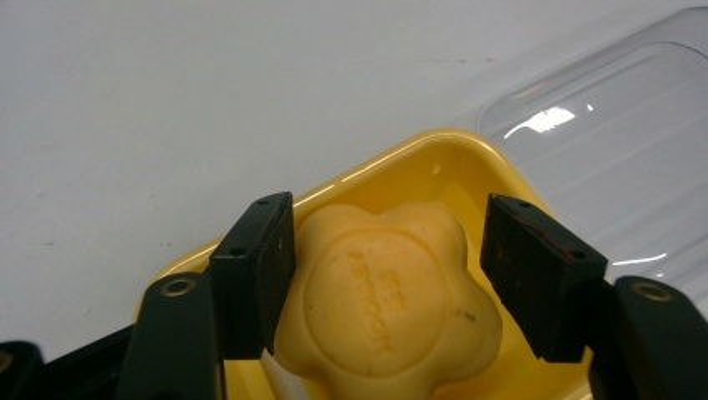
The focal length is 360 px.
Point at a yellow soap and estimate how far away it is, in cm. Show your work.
Pixel: (389, 325)
Endpoints: (286, 301), (491, 301)
Size in pixels = 491 - 286 = 205 px
True size ≈ 4.6 cm
Depth = focal length · true size / size in pixels = 360 · 4.6 / 205 = 8.1 cm
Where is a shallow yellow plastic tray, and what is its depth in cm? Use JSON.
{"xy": [443, 167], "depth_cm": 12.9}
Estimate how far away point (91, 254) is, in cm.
15.2
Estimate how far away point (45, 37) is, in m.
0.203
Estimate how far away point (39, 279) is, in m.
0.149
